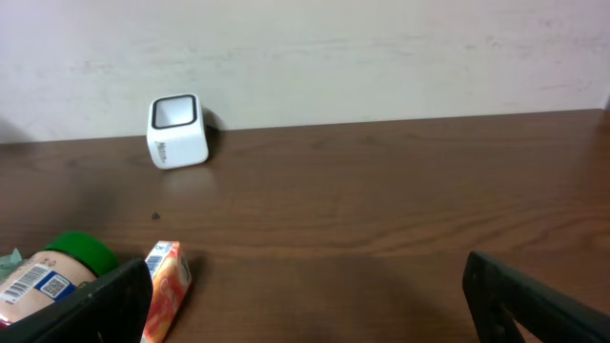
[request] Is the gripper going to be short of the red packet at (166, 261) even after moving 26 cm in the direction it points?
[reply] no
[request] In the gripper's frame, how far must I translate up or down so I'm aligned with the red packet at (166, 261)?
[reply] 10.4 cm down
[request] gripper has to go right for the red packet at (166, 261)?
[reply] no
